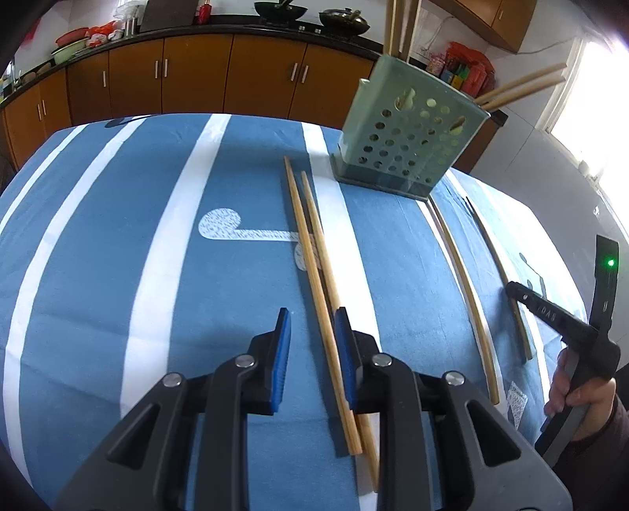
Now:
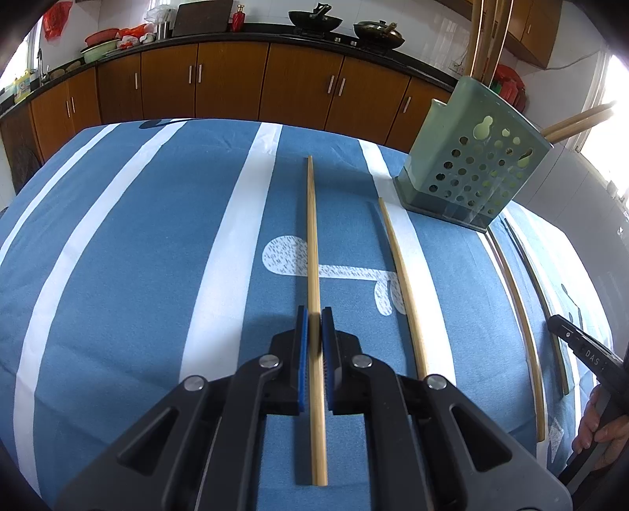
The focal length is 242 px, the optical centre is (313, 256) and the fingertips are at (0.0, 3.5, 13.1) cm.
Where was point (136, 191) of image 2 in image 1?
[102, 184]
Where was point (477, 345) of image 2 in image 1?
[404, 300]
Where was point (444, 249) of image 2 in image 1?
[374, 215]
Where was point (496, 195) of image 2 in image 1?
[431, 164]
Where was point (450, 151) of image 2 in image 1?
[374, 124]
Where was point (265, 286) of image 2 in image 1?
[199, 249]
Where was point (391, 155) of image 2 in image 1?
[333, 134]
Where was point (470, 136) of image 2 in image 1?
[392, 109]
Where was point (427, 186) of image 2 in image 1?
[356, 158]
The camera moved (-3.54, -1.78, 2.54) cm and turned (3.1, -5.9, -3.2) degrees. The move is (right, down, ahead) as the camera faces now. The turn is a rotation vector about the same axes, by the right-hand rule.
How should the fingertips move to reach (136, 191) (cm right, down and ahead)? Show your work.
Match in image 1: (102, 184)
Lens distortion: too large to triangulate
Depth by eye ≈ 16.3 cm
Right of the camera ≈ -15.4 cm
Down from the camera ≈ -5.6 cm
From the fingertips = (right, down, depth) - fingertips = (-15.4, -5.6, 16.3) - (0.0, 3.5, 13.1) = (-15.4, -9.1, 3.2) cm
Between the fingers? no
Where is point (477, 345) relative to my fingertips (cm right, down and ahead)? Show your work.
Match in image 1: (404, 300)
Lens distortion: too large to triangulate
Depth by eye ≈ 14.2 cm
Right of the camera ≈ 12.2 cm
Down from the camera ≈ 6.7 cm
From the fingertips = (right, down, depth) - fingertips = (12.2, 6.7, 14.2) - (0.0, 3.5, 13.1) = (12.2, 3.2, 1.1) cm
Between the fingers? no
